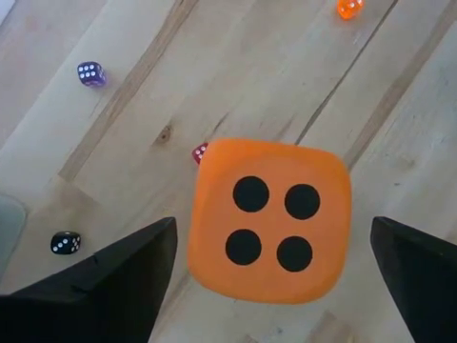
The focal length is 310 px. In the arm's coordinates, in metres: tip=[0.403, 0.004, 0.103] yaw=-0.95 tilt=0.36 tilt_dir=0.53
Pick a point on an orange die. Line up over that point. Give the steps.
Orange die: pixel (268, 221)
Going straight down, the gripper lands at: (267, 214)
Error right in the image: about 0.000 m
Error up in the image: about -0.003 m
Image right, in the arm's axes = (cos(yaw), sin(yaw)) = (cos(-0.95), sin(-0.95)) = (0.582, -0.813)
Image up, in the arm's axes = (-sin(yaw), cos(yaw)) = (0.813, 0.582)
Move = error right * image right + error up * image up = 0.000 * (0.582, -0.813) + (-0.003) * (0.813, 0.582) = (-0.002, -0.002) m
New position = tip + move = (0.403, 0.004) + (-0.002, -0.002) = (0.401, 0.002) m
Distance to move = sqrt((-0.002)^2 + (-0.002)^2) = 0.003 m
Lined up before the move (within 0.02 m)? 0.003 < 0.02, so yes
